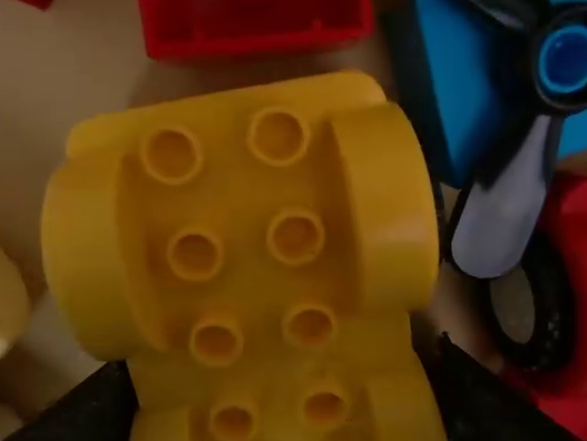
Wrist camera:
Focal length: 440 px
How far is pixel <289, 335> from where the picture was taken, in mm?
69
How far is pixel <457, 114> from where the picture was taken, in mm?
74
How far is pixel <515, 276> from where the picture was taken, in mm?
85
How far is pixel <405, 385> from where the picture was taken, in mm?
75
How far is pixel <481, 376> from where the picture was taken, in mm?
78
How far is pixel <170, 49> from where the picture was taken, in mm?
65
